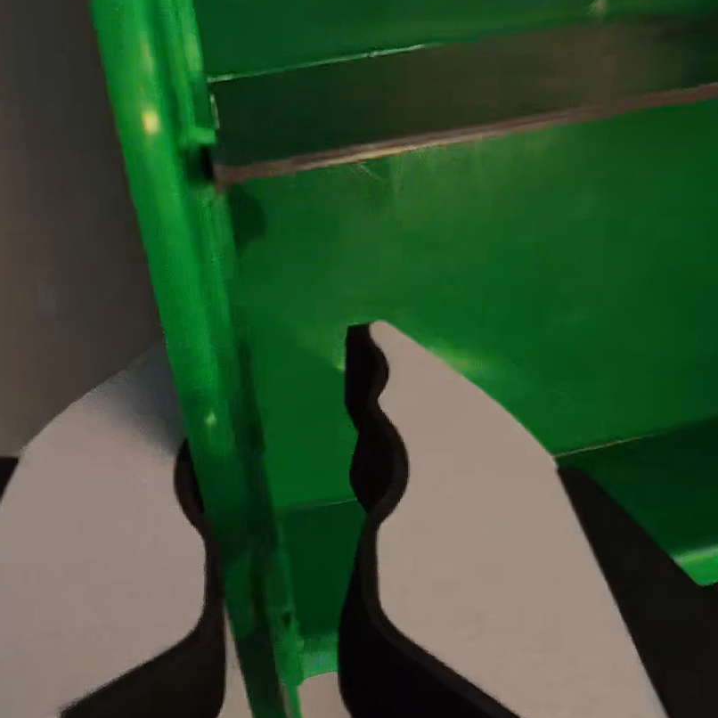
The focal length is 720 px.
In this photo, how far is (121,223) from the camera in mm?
172

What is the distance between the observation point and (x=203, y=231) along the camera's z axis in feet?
0.32

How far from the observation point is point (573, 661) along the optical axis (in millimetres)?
71

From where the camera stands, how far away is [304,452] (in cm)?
21.0

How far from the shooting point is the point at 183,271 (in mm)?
85

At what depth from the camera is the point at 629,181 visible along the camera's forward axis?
19.9 cm

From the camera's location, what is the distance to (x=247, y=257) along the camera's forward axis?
0.587 ft

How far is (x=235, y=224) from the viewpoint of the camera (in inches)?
6.86

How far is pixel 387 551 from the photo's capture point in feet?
0.27

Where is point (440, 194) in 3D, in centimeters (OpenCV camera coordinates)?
(1.9, -4.1, 18.6)
